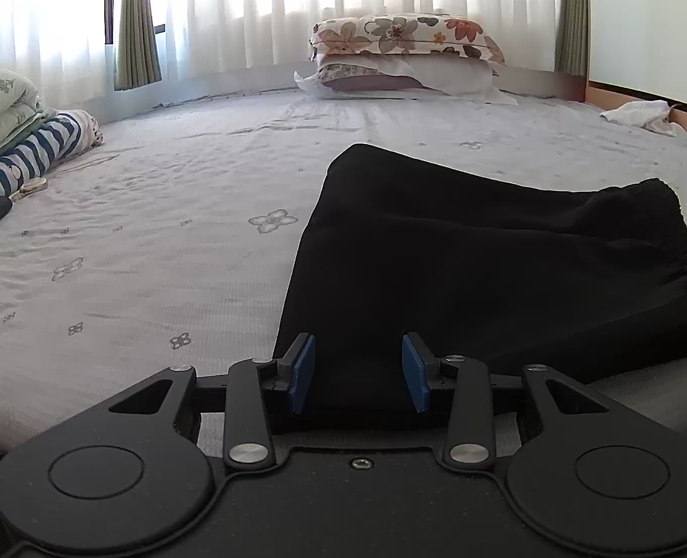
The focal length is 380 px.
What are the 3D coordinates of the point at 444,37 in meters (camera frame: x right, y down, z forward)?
(0.356, -0.865, 1.113)

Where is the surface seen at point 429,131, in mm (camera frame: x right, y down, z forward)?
(163, -282, 669)

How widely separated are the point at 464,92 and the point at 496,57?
190 millimetres

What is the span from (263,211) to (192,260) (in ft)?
0.318

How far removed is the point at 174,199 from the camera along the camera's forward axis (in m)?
0.396

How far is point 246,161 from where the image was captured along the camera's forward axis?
0.511m

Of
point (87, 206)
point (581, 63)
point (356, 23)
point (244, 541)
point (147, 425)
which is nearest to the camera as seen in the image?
point (244, 541)

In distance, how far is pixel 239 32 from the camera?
4.832 feet

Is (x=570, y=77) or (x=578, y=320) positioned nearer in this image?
(x=578, y=320)

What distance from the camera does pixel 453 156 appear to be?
50.3 centimetres

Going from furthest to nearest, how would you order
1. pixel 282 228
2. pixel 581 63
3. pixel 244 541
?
pixel 581 63, pixel 282 228, pixel 244 541

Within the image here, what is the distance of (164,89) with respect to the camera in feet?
5.294

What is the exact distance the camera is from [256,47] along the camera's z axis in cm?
151.7

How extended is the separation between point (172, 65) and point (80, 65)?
1.698ft

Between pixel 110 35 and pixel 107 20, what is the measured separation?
0.083m

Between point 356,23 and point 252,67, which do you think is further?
point 252,67

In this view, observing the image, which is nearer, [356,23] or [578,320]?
[578,320]

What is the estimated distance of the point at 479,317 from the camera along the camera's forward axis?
0.175 m

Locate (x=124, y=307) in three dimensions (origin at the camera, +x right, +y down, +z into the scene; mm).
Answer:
(-146, 21, 220)

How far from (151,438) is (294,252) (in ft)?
0.721

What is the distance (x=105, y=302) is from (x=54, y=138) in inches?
30.95

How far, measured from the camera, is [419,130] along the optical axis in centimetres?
68.5

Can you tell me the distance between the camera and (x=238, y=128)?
0.785 m
